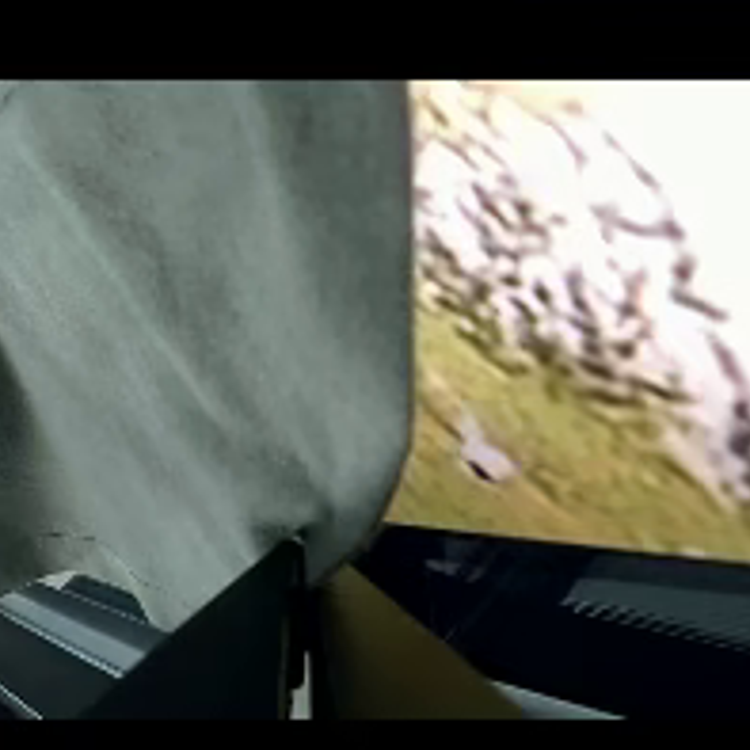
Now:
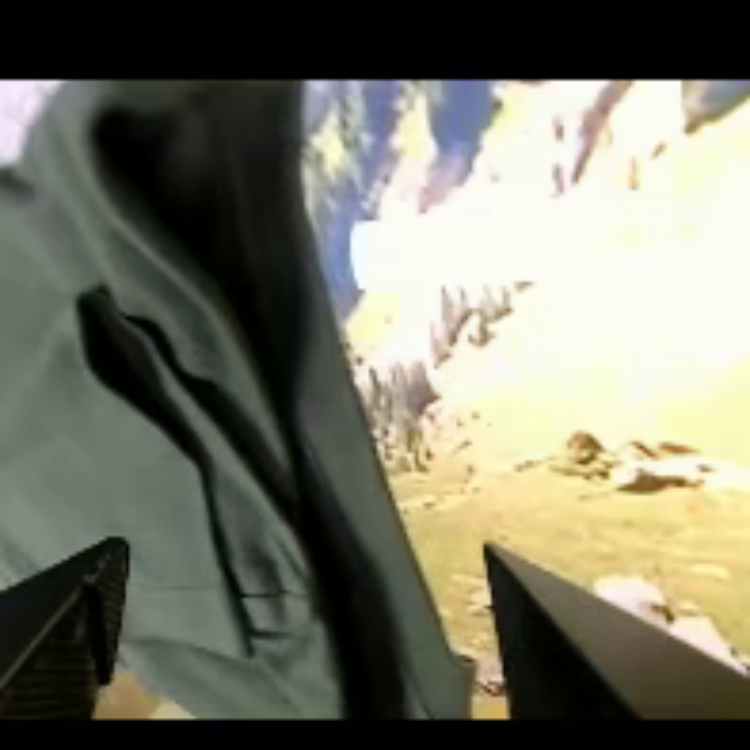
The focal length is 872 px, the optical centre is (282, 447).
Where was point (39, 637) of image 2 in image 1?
on the gripper
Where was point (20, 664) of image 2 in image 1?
on the gripper
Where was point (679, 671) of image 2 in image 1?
on the gripper
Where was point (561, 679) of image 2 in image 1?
on the gripper
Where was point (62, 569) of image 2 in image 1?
on the gripper
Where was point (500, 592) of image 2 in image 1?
on the gripper
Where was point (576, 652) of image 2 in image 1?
on the gripper
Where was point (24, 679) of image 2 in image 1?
on the gripper
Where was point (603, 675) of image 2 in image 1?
on the gripper
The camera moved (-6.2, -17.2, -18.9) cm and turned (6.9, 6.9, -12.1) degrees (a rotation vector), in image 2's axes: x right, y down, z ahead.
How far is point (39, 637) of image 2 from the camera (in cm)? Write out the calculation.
Match in image 1: it moves with the camera, so can't triangulate
Estimated depth ≈ 12.6 cm
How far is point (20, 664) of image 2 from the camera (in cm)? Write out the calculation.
Match in image 1: it moves with the camera, so can't triangulate
Estimated depth ≈ 12.1 cm
